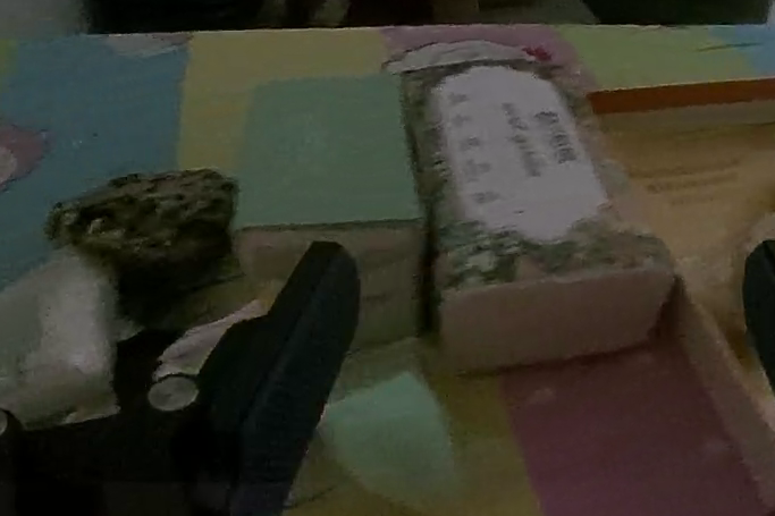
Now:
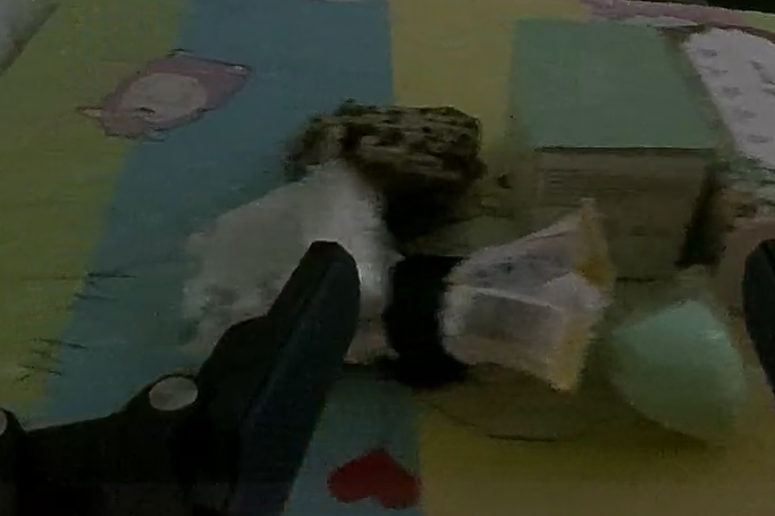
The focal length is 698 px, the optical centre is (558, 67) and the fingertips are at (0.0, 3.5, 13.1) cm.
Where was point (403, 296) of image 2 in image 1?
[126, 373]
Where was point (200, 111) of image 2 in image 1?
[9, 181]
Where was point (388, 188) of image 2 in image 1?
[119, 267]
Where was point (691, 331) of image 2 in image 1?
[399, 405]
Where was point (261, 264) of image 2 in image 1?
[15, 344]
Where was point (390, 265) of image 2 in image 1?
[115, 343]
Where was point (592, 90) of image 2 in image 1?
[311, 158]
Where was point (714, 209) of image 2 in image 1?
[433, 276]
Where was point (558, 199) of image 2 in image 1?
[270, 274]
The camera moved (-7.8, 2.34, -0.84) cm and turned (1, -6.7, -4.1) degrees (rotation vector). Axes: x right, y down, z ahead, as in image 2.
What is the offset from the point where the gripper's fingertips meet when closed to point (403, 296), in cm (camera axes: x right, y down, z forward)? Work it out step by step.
In image 1: (126, 373)
Lens distortion: too large to triangulate
Depth by eye ≈ 20.1 cm
Right of the camera ≈ -4.7 cm
Down from the camera ≈ 7.0 cm
Offset = (right, down, depth) - fingertips = (-4.7, 7.0, 20.1) - (0.0, 3.5, 13.1) = (-4.7, 3.5, 7.0) cm
Between the fingers? no
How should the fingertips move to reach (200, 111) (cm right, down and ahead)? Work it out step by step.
In image 1: (9, 181)
Lens distortion: too large to triangulate
Depth by eye ≈ 31.5 cm
Right of the camera ≈ -17.8 cm
Down from the camera ≈ 2.2 cm
Offset = (right, down, depth) - fingertips = (-17.8, 2.2, 31.5) - (0.0, 3.5, 13.1) = (-17.8, -1.3, 18.4) cm
Between the fingers? no
